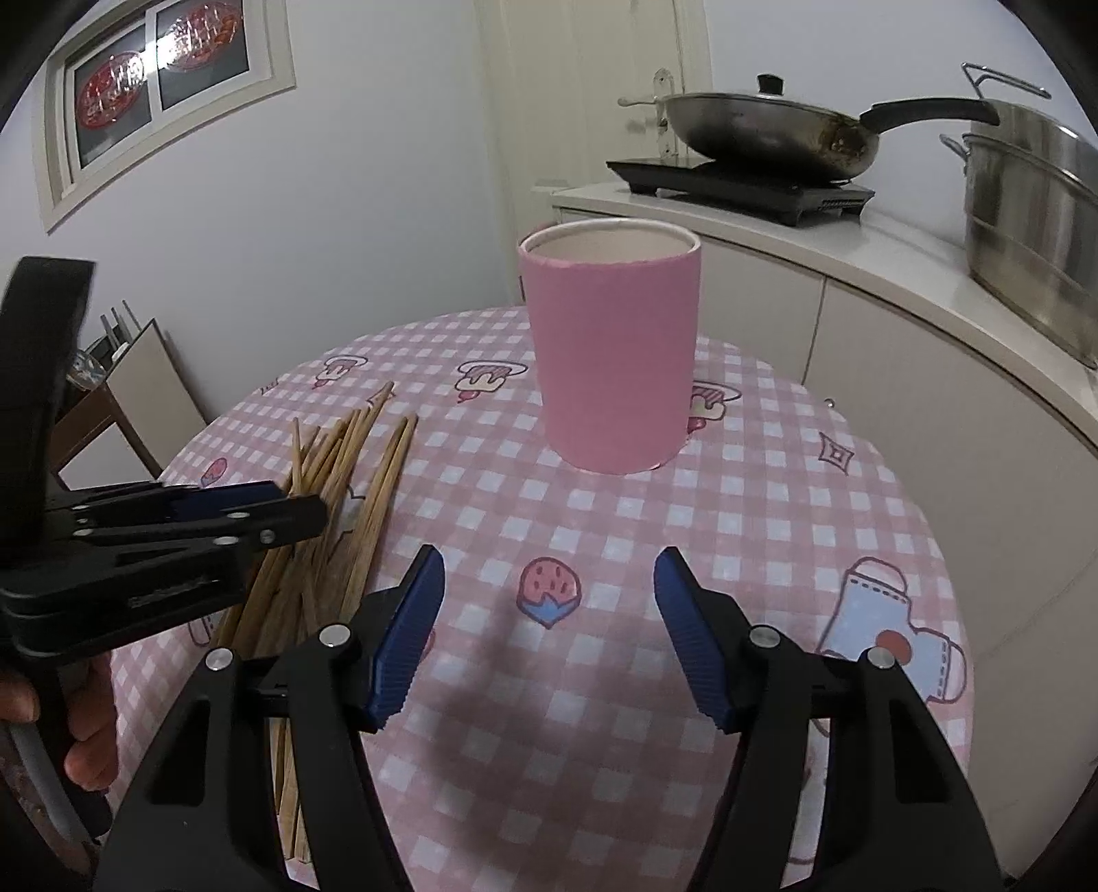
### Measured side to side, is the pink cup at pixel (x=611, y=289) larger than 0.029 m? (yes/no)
Yes.

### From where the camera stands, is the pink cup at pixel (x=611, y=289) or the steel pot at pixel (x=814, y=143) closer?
pink cup

